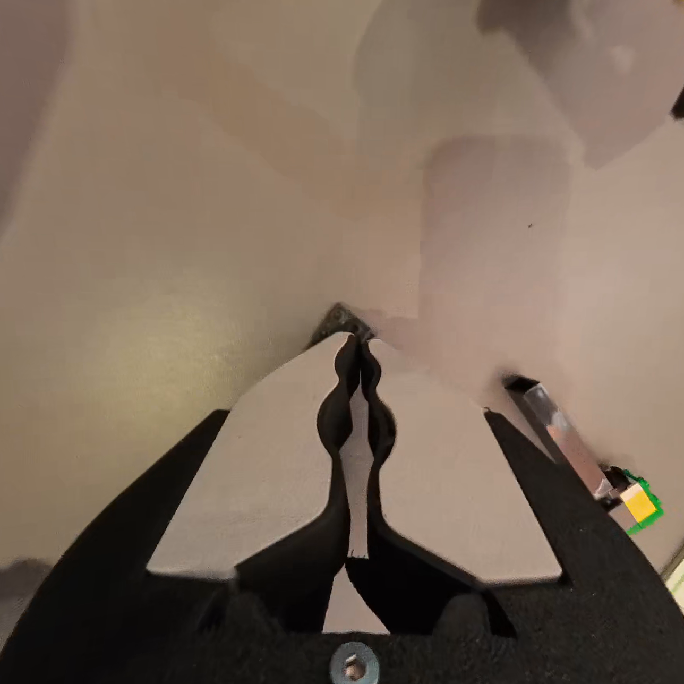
- Need depth of the point at (428, 279) from the camera. A rough figure will do. Write numbers in words.
- fifteen centimetres
- What's the camera depth reading for the point at (449, 518)? A rough figure will do. Write numbers in words.
- seven centimetres
- does the point at (274, 136) sit further than 25 centimetres away from the lens
- no
- What distance separates the point at (30, 193) from the point at (196, 365)? A rough figure will do. Write numbers in words.
- seven centimetres
- Report the point-to-point distance between the point at (428, 279) and the point at (274, 136). A rough figure will do. Write numbers in words.
- seven centimetres
- Relative to the camera, is the point at (196, 497) nearer than the point at (196, 365)?
- yes
